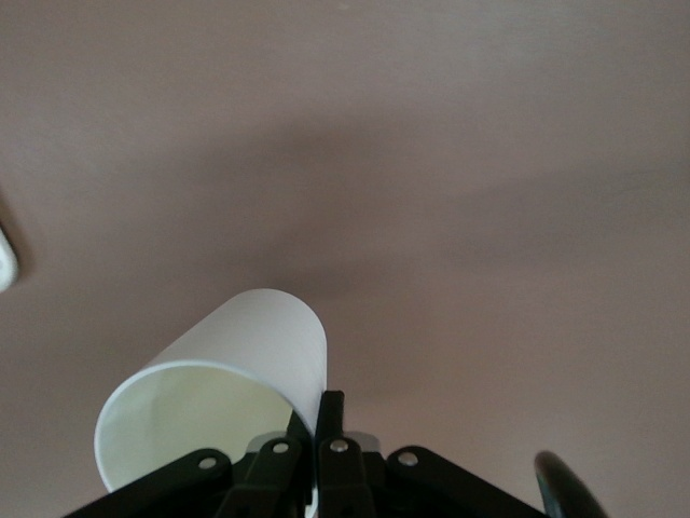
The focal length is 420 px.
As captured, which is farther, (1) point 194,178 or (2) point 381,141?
(1) point 194,178

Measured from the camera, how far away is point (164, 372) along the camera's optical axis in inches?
7.01

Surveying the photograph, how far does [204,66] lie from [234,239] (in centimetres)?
13.0

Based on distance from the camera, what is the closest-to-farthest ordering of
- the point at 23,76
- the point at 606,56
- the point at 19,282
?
the point at 606,56
the point at 23,76
the point at 19,282

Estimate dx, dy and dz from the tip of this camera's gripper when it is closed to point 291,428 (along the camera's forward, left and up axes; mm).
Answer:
(-33, 7, 7)

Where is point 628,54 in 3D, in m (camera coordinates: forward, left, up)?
(0.269, -0.183, 0.134)

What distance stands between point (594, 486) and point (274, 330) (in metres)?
0.42

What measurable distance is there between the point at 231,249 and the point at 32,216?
0.17 metres

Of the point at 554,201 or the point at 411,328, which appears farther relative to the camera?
the point at 411,328

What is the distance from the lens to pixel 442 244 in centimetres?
33.1

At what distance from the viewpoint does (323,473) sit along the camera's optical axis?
10.4cm

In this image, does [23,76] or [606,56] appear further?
[23,76]

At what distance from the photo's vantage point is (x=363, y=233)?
0.33 metres

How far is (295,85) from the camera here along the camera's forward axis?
294mm

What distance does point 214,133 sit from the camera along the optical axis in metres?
0.31

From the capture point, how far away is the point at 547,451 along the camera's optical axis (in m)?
0.40

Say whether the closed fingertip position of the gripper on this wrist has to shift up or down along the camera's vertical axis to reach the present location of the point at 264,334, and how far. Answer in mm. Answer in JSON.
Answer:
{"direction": "up", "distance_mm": 32}

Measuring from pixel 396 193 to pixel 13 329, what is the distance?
0.39 metres

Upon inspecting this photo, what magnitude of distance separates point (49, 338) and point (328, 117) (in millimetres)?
344

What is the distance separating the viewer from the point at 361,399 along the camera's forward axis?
1.305 feet

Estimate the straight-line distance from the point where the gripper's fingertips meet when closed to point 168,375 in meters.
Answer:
0.07

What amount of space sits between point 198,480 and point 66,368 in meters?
0.40

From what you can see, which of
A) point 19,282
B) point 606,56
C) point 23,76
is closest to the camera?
point 606,56

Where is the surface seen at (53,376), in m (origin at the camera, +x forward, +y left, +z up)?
(0.420, 0.299, -0.117)

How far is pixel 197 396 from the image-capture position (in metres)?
0.19

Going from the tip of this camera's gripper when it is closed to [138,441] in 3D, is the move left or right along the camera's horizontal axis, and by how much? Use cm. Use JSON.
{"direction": "left", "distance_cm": 7.1}

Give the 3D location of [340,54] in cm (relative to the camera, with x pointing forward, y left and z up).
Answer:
(28.4, 0.5, 14.1)
